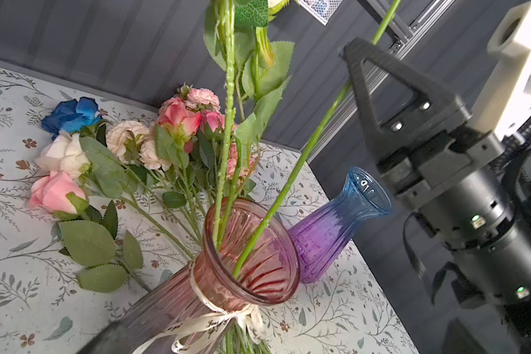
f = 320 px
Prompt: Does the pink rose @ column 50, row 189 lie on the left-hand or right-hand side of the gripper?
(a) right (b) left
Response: b

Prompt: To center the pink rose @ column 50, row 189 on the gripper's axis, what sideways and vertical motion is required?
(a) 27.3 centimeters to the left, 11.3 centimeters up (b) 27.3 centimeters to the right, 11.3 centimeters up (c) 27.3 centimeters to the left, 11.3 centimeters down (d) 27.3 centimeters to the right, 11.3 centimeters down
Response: c

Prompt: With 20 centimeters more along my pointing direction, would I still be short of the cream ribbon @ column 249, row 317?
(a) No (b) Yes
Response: a

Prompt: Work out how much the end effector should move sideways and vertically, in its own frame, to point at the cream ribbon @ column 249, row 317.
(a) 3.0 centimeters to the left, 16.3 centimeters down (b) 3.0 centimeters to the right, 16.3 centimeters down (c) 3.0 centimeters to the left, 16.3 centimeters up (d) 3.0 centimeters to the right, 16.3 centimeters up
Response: a

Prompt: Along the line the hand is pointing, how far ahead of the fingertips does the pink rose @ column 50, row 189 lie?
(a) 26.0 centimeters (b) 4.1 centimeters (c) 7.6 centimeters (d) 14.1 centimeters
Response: a

